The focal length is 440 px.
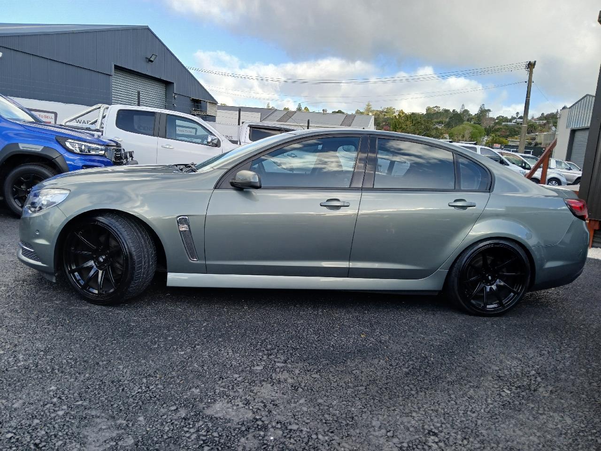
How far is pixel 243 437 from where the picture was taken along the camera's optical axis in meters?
2.06

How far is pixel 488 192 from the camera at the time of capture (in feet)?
12.1

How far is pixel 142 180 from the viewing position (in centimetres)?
346

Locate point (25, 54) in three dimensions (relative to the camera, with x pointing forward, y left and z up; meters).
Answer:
(18.84, 11.68, 7.27)

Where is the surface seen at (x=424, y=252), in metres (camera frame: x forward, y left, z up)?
(3.56, -0.99, -0.22)

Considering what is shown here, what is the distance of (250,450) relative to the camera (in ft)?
6.46

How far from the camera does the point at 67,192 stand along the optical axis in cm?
343

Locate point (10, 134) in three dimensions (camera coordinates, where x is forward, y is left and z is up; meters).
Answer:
(6.09, 3.98, 1.25)

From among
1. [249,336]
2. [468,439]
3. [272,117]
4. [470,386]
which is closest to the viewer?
[468,439]

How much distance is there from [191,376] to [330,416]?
0.84 meters

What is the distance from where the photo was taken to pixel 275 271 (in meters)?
3.48

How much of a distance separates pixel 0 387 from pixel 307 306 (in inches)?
85.4

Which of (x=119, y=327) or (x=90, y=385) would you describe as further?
(x=119, y=327)

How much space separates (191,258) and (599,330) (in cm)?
330

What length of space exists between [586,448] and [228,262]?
245 cm

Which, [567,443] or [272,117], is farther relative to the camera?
[272,117]

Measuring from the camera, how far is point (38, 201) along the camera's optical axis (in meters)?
3.50

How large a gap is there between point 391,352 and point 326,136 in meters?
1.78

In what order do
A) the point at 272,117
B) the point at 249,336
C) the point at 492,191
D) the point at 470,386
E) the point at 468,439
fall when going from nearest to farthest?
the point at 468,439 → the point at 470,386 → the point at 249,336 → the point at 492,191 → the point at 272,117

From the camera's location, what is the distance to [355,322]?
3467 millimetres

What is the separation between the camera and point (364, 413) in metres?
2.29

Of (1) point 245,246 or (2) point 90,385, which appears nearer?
(2) point 90,385

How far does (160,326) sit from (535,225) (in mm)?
3056
